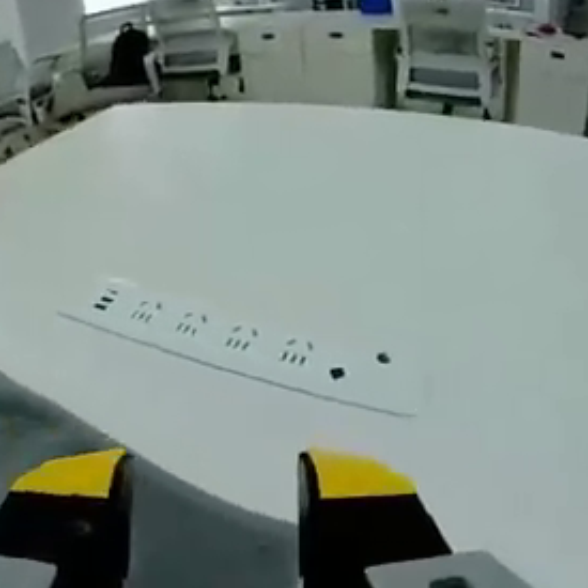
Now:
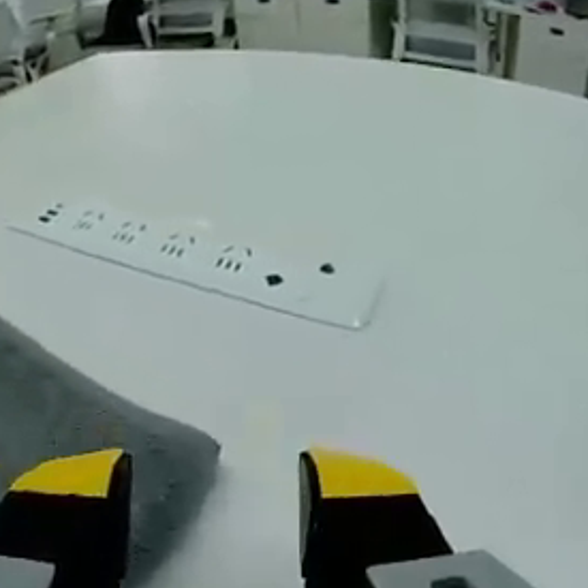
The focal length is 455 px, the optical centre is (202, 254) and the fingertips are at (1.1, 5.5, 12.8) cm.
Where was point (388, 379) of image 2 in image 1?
[442, 463]
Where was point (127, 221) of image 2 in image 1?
[187, 312]
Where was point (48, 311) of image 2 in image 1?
[119, 409]
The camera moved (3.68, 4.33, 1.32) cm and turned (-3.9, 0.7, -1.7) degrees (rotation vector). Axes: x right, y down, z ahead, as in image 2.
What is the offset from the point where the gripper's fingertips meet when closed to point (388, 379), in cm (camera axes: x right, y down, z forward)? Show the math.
Same point in image 1: (442, 463)
Lens distortion: too large to triangulate
Estimated depth ~ 19.9 cm
Right of the camera ~ 8.9 cm
Down from the camera ~ 6.0 cm
From the fingertips = (right, down, depth) - fingertips = (8.9, 6.0, 19.9) - (1.1, 5.5, 12.8) = (7.8, 0.5, 7.1) cm
Is that point where the fingertips would close? no
